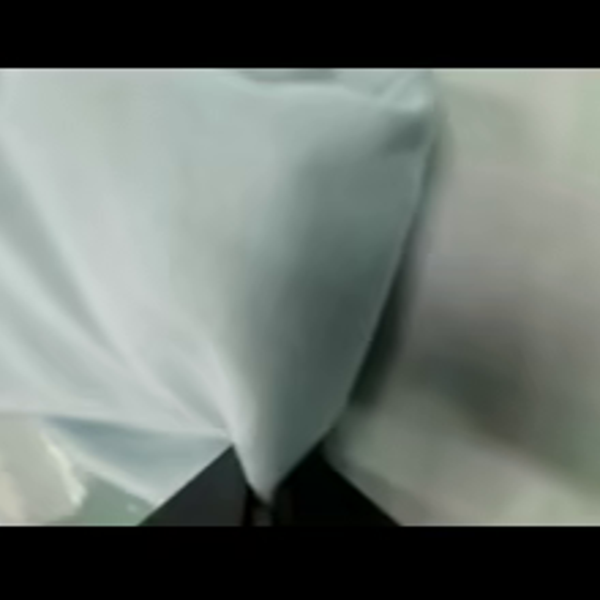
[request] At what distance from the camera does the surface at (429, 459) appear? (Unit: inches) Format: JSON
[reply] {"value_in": 6.4}
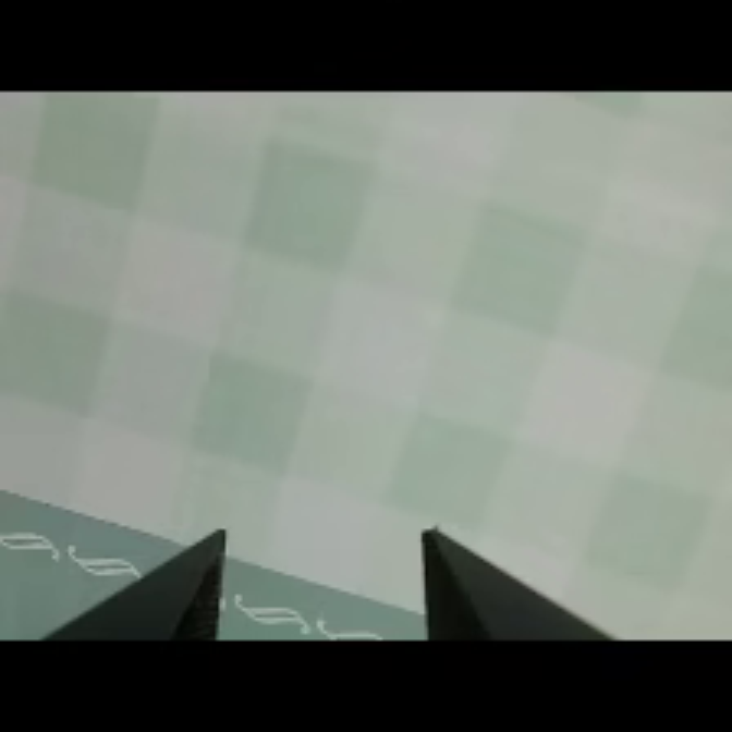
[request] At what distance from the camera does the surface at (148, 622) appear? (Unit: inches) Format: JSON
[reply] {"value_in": 5.4}
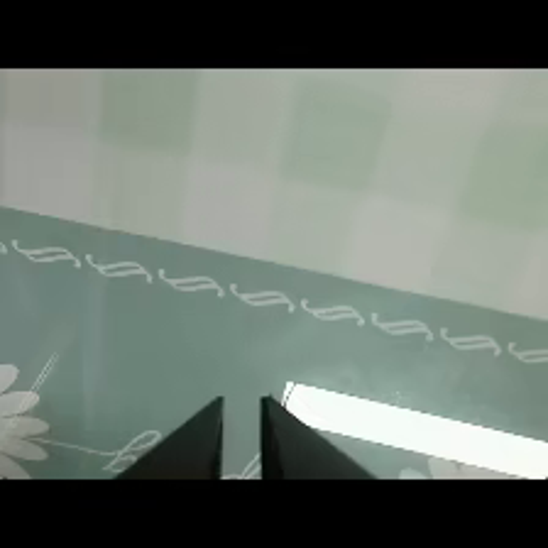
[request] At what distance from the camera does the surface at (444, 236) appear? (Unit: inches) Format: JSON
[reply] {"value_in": 10.3}
